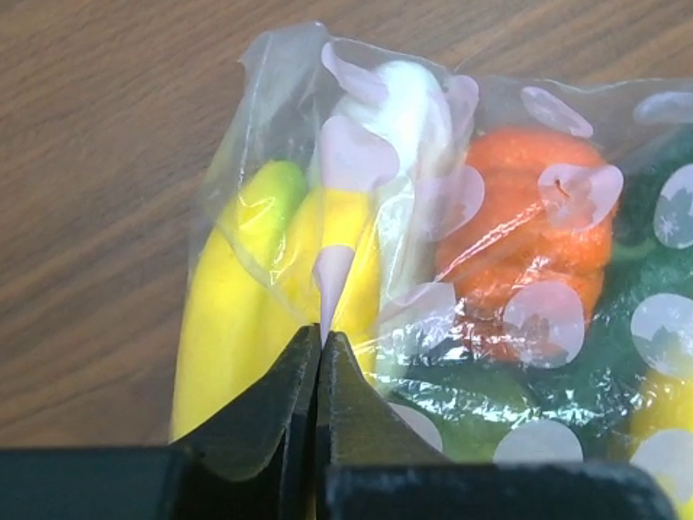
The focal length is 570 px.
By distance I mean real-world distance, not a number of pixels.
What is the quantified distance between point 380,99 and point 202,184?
93mm

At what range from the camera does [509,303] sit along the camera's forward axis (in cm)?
17.5

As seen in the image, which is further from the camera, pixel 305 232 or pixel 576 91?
pixel 576 91

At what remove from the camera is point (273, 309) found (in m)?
0.173

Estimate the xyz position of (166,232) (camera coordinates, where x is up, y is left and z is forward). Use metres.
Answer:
(0.012, 0.076, 0.238)

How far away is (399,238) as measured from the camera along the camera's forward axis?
0.169m

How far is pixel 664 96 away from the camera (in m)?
0.239

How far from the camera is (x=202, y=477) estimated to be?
0.126 ft

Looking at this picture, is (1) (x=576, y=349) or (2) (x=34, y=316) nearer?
(1) (x=576, y=349)

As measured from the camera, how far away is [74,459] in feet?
0.113

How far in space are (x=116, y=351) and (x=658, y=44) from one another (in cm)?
26.8

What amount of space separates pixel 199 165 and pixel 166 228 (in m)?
0.030

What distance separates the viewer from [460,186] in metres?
0.185

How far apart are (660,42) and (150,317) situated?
0.819 feet

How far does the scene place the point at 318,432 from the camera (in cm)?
8.8

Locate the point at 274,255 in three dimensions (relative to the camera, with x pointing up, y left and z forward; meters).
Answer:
(0.001, 0.022, 0.176)

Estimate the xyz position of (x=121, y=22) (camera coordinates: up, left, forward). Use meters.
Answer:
(0.098, 0.093, 0.230)

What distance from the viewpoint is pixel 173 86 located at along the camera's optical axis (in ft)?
0.765

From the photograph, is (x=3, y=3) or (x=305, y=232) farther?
(x=3, y=3)

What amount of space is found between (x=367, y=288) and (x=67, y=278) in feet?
0.475

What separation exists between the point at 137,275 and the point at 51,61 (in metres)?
0.095
